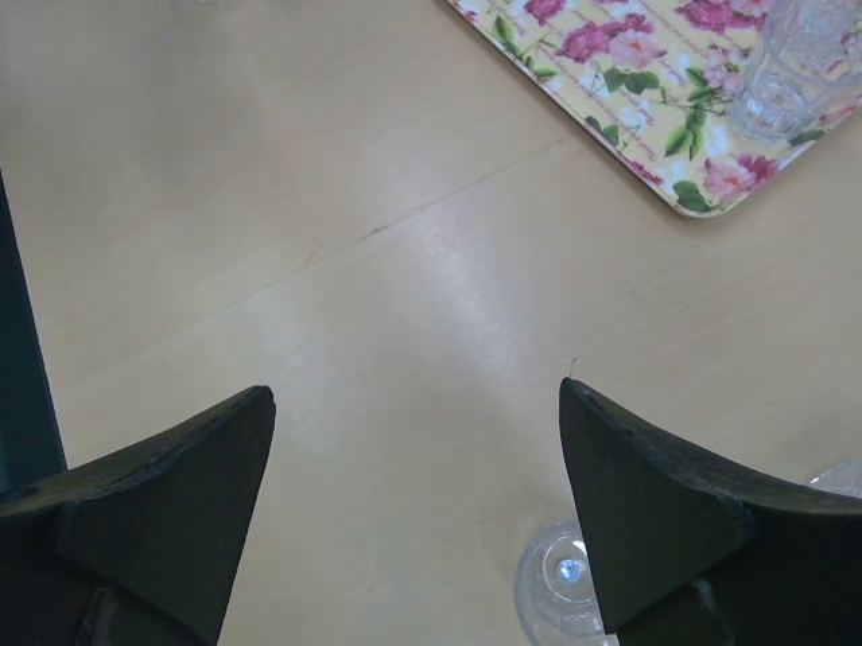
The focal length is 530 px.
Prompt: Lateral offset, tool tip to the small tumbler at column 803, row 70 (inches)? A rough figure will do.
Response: Right 10 in.

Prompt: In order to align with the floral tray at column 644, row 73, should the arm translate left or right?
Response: Right.

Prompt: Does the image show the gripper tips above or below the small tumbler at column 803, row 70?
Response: Below.

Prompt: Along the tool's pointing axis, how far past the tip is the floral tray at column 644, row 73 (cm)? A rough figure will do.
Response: Roughly 29 cm.

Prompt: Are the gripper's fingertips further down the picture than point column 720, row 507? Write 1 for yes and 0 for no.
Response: 0.

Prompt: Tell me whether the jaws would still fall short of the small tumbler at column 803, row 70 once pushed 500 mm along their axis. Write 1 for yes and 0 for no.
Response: 0

